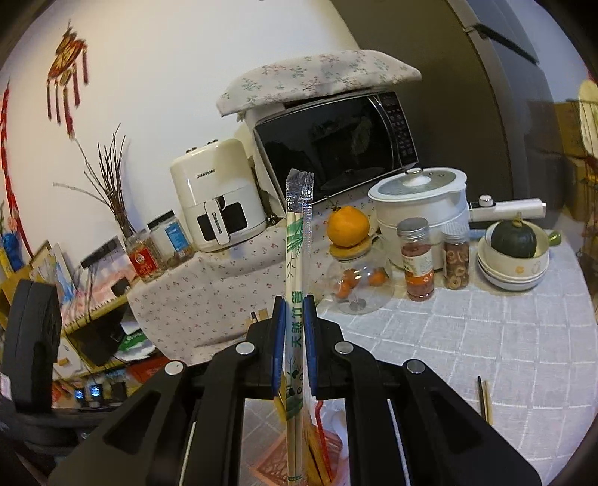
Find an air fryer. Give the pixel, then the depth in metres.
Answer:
(215, 200), 0.526 metres

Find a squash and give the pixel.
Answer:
[514,240]

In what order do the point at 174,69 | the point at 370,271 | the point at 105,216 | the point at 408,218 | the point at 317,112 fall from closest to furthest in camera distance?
1. the point at 408,218
2. the point at 370,271
3. the point at 317,112
4. the point at 174,69
5. the point at 105,216

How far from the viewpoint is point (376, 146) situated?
22.35 inches

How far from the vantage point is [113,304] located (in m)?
0.57

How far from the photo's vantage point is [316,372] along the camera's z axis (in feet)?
0.23

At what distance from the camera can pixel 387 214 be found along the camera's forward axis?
429 millimetres

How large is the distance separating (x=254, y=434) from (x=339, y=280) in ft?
1.06

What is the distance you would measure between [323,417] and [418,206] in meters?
0.38

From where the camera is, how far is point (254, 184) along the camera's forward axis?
644 millimetres

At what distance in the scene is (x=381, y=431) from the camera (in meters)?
0.04

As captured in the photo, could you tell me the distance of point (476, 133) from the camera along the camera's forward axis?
47.7cm

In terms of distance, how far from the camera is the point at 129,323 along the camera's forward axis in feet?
2.17

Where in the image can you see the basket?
[277,462]

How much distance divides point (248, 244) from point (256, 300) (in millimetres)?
166

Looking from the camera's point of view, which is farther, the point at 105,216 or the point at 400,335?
the point at 105,216

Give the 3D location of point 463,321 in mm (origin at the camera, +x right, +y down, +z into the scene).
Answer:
(276, 122, 289)

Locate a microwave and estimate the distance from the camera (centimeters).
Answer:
(336,146), 54.8 centimeters

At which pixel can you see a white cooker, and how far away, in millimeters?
(422, 209), 367 millimeters

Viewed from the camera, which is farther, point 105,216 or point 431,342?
point 105,216

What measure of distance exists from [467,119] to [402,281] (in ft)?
1.85

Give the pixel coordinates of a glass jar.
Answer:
(357, 284)

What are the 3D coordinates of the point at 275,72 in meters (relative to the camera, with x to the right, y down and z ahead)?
(-0.047, -0.428, 0.443)
